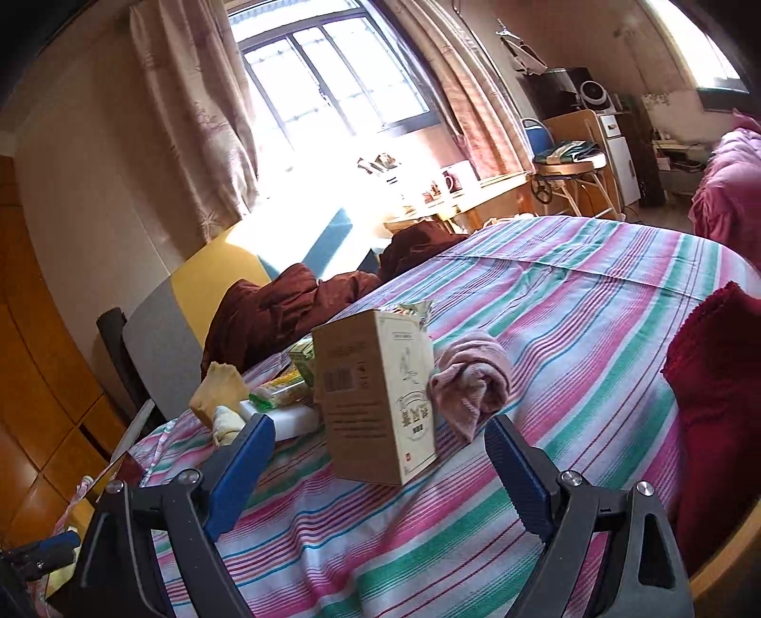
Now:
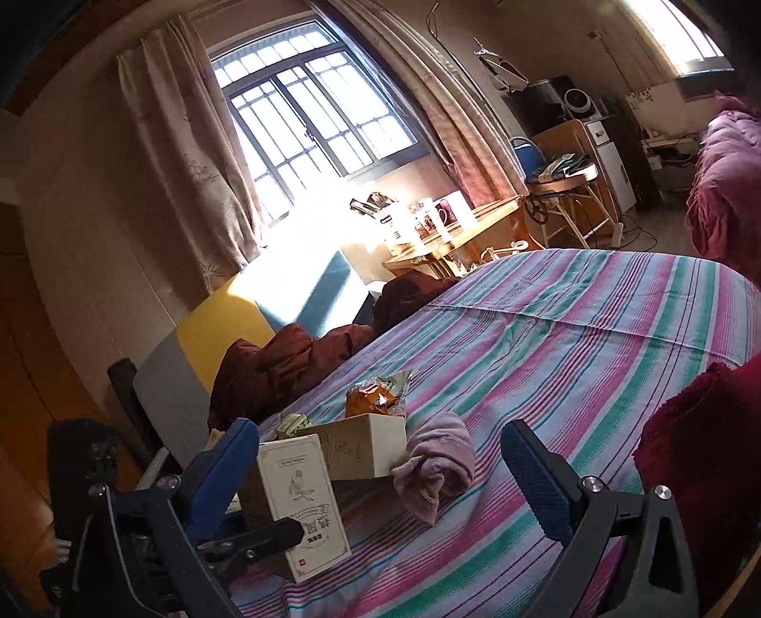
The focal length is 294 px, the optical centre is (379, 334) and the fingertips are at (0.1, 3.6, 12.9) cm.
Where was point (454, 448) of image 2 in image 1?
[495, 357]
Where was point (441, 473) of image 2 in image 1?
[483, 380]
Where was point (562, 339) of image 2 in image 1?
[579, 284]
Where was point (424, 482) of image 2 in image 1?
[465, 391]
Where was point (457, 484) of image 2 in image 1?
[494, 398]
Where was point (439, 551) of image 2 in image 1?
[485, 465]
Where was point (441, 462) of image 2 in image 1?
[484, 368]
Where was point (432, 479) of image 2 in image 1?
[473, 387]
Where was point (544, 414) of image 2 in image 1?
[570, 341]
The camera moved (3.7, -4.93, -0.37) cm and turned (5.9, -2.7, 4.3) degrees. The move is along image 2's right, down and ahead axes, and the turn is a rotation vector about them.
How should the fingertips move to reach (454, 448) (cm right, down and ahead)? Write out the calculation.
Same point in image 1: (495, 357)
Lens distortion: too large to triangulate
Depth ≈ 18.2 cm
Right of the camera ≈ 5.1 cm
Down from the camera ≈ 7.7 cm
From the fingertips = (right, down, depth) - fingertips = (5.1, 7.7, 18.2) - (0.1, 3.6, 12.9) = (5.0, 4.1, 5.3) cm
Would closing now pinch that exact spot? no
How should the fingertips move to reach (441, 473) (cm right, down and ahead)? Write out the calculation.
Same point in image 1: (483, 380)
Lens distortion: too large to triangulate
Depth ≈ 17.4 cm
Right of the camera ≈ 4.1 cm
Down from the camera ≈ 9.1 cm
From the fingertips = (right, down, depth) - fingertips = (4.1, 9.1, 17.4) - (0.1, 3.6, 12.9) = (4.0, 5.5, 4.5) cm
Would closing now pinch that exact spot? no
